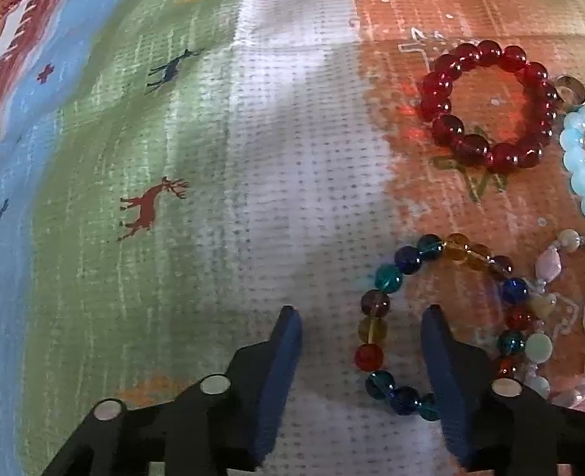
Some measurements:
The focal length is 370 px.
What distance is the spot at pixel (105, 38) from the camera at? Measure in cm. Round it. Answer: It's 21 cm away.
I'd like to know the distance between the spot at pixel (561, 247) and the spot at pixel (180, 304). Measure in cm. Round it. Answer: Roughly 15 cm.
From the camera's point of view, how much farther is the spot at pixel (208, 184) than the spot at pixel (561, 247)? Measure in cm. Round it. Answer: Approximately 4 cm.
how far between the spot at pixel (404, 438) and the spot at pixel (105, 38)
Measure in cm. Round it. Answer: Approximately 29 cm.
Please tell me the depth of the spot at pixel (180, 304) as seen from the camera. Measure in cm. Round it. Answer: Looks like 13 cm.
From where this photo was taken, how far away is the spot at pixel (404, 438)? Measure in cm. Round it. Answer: 10 cm, roughly.
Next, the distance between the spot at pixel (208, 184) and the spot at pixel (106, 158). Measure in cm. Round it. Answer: Around 7 cm, point to point.
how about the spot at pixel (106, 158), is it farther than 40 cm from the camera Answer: No.
